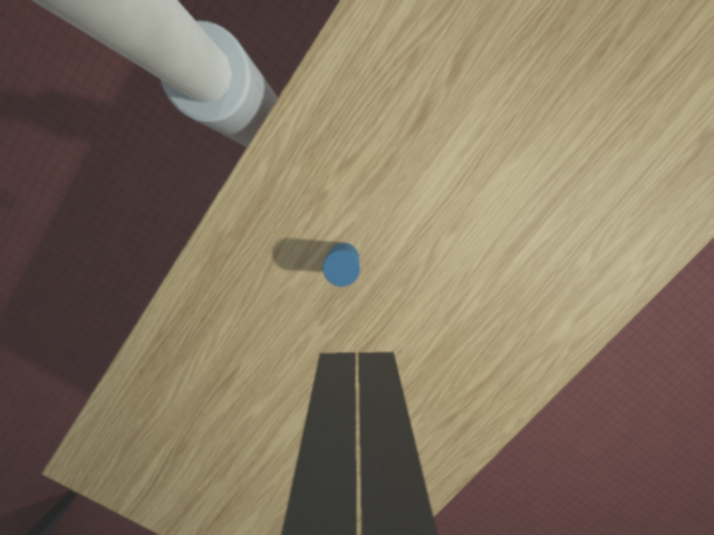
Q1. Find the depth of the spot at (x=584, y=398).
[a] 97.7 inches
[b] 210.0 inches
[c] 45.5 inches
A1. [c] 45.5 inches

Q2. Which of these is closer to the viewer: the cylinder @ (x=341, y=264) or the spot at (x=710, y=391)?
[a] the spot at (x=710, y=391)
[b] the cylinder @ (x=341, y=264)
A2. [b] the cylinder @ (x=341, y=264)

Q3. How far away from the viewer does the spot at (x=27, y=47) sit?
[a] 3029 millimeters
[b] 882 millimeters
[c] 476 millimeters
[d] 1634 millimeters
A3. [b] 882 millimeters

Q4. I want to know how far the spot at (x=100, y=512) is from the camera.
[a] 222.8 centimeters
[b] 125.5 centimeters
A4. [b] 125.5 centimeters

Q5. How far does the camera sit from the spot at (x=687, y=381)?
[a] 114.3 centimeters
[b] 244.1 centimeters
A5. [a] 114.3 centimeters

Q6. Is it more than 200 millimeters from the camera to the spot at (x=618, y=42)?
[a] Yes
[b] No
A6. [a] Yes

